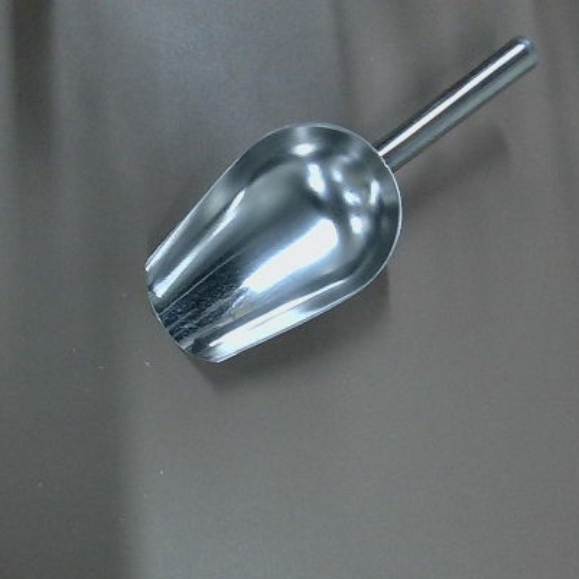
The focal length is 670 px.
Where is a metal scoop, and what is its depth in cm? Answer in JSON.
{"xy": [290, 234], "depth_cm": 36.4}
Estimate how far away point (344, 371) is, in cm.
38.5
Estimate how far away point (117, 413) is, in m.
0.387
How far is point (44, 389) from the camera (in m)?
0.389
